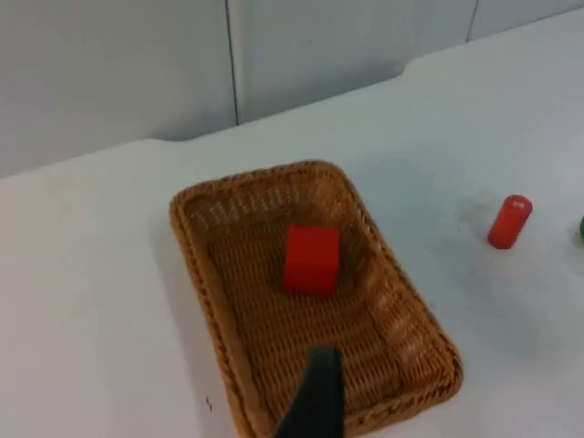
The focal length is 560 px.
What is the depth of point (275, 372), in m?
0.500
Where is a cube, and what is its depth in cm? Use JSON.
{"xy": [310, 259], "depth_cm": 51.3}
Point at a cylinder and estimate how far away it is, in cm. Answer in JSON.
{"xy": [508, 223], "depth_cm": 58.5}
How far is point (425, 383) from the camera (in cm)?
47.1
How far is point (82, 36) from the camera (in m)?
0.591
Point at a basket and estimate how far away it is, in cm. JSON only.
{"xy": [219, 301], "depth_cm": 51.6}
